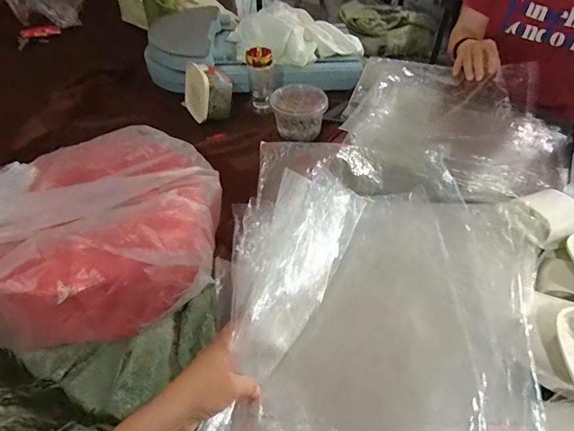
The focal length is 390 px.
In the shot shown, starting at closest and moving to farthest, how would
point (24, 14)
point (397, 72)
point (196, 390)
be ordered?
point (196, 390) < point (397, 72) < point (24, 14)

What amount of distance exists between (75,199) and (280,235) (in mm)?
249

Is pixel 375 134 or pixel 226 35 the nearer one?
pixel 375 134

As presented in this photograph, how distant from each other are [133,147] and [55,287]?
20.9cm

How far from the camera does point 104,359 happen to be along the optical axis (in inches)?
19.46

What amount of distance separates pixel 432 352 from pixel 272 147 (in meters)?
0.336

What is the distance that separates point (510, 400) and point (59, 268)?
1.556ft

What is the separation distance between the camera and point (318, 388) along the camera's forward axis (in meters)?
0.418

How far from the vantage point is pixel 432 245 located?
1.571ft

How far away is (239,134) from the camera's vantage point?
2.748ft

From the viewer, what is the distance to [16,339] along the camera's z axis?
492 mm

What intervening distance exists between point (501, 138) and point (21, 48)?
1206 mm

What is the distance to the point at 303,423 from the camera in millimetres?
398

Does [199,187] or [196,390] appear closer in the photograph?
[196,390]

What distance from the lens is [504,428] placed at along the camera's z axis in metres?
0.340

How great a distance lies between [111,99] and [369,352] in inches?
30.22

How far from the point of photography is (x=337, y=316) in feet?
1.516

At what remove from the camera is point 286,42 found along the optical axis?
86.5 cm

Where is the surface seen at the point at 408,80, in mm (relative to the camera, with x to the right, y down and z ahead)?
(272, -301, 849)

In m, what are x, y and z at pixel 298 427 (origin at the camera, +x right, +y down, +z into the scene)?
(0.013, 0.216, 0.395)

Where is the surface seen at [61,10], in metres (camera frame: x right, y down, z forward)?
(-0.655, -0.600, 1.187)

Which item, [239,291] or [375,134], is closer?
[239,291]

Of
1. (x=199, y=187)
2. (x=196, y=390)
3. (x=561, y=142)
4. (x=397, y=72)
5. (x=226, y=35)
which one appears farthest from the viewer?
(x=226, y=35)
